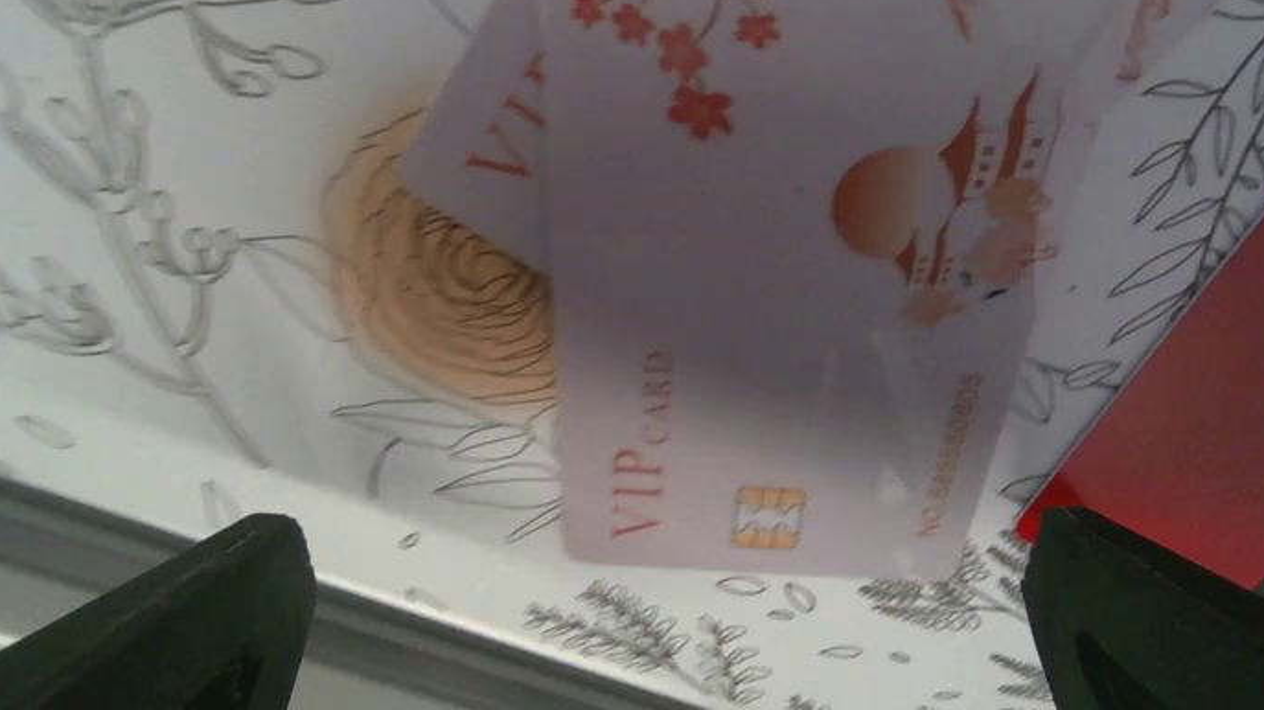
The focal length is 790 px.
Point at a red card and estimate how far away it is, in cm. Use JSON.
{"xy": [1255, 457], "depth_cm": 9.7}
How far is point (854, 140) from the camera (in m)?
0.08
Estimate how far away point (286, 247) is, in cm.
8.8
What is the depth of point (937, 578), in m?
0.11
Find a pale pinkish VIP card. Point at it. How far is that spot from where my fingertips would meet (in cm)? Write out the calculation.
Where the fingertips would meet: at (676, 556), depth ≈ 9.5 cm
Pale pinkish VIP card: at (832, 52), depth ≈ 7.5 cm
Forward = object depth − fingertip depth = 7.5 − 9.5 = -2.0 cm
Right of the fingertips ≈ 1.4 cm
Down from the fingertips ≈ -5.5 cm
Straight-line distance = √(forward² + right² + down²) = √((-2.0)² + 1.4² + (-5.5)²) = 6.0 cm
